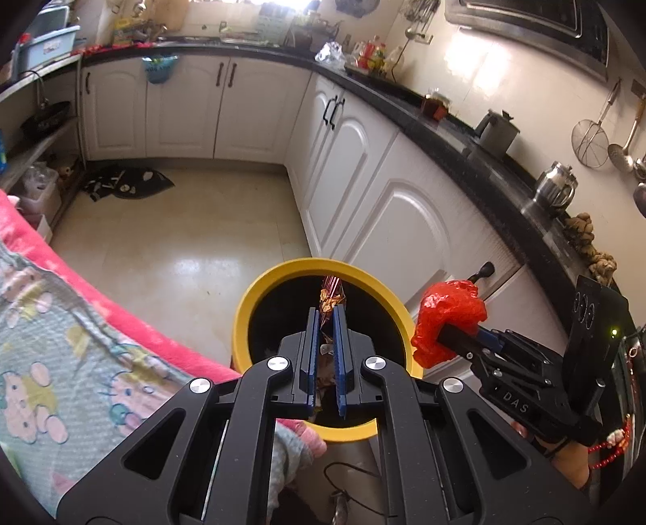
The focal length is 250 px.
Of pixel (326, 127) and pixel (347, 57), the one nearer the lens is pixel (326, 127).
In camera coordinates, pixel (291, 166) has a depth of 1268 mm.
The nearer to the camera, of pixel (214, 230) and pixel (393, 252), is pixel (393, 252).
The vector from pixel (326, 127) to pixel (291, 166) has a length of 463 mm.
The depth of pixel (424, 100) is 588 mm.
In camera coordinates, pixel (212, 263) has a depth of 915 mm.
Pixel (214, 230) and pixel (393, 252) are 810 mm apart.
